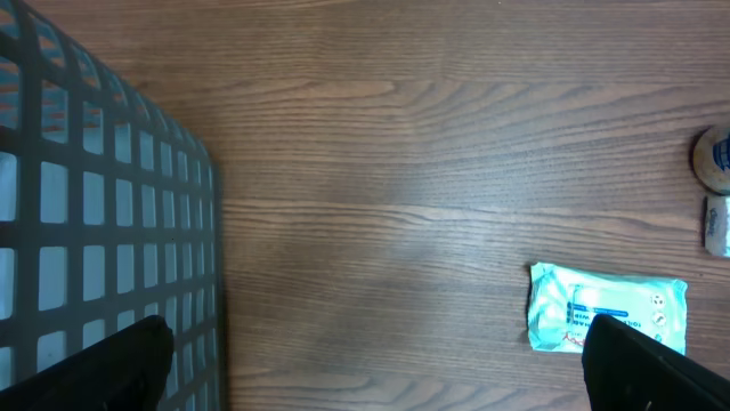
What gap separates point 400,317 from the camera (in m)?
0.346

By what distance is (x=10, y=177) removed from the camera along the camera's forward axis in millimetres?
141

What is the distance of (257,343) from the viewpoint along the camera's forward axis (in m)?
0.357

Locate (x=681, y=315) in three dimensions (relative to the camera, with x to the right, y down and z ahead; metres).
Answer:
(0.265, 0.092, 0.308)

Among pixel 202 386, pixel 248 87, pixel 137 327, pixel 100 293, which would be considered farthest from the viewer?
pixel 248 87

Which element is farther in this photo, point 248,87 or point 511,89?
point 248,87

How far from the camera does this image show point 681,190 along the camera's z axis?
0.332m

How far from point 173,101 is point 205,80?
0.040 m

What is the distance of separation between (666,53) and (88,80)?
45.7 cm

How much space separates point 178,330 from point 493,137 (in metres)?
0.307

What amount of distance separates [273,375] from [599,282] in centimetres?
30.5

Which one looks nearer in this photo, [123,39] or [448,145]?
[448,145]

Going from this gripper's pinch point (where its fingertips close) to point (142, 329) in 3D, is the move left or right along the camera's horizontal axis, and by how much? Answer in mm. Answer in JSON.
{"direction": "left", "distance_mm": 51}

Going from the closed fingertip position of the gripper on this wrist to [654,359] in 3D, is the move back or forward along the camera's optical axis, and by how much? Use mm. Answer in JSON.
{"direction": "back", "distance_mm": 31}

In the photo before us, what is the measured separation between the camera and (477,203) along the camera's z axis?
348 millimetres

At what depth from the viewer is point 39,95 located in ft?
0.505

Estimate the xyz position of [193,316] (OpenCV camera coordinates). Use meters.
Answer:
(-0.130, 0.083, 0.275)

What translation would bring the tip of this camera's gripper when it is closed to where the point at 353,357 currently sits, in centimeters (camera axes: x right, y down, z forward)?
(-1.2, 10.9, 25.2)

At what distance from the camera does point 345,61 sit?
14.60 inches

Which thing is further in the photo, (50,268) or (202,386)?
(202,386)

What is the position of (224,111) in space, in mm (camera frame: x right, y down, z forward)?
(-146, -97, 378)

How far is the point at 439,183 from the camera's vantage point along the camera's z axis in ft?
1.158

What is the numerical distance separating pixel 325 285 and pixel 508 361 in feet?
0.594

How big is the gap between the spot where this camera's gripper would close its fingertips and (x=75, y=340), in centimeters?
14.9

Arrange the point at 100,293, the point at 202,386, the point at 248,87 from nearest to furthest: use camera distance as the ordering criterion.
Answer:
the point at 100,293
the point at 202,386
the point at 248,87

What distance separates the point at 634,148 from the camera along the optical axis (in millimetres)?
339

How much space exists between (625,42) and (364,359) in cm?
38.7
